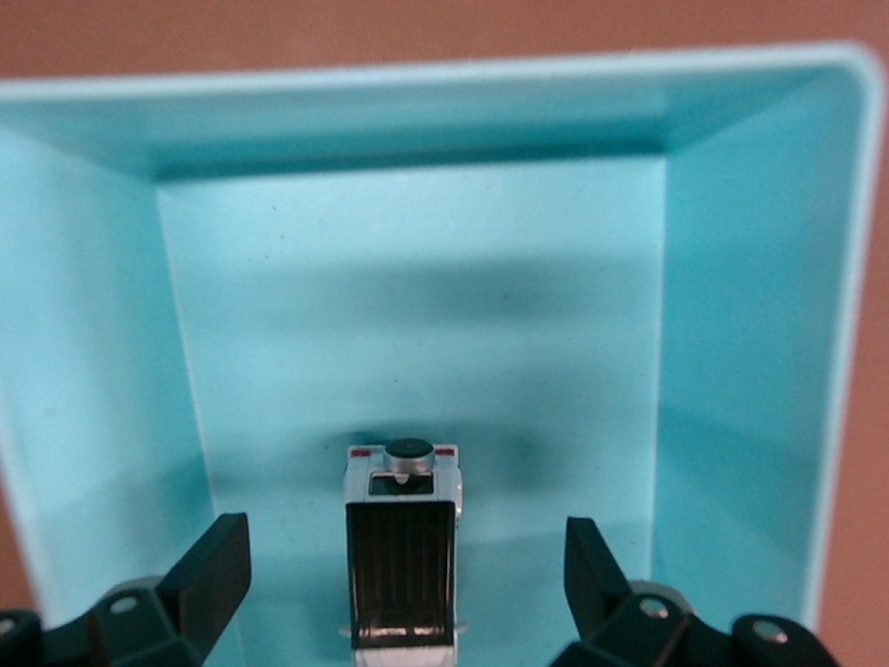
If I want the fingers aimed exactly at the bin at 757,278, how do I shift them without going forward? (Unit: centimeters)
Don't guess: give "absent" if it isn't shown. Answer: right: 11.8 cm; up: 7.7 cm
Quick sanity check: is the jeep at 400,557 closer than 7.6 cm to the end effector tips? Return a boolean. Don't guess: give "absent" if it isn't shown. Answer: true
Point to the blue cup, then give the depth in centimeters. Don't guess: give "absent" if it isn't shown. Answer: absent
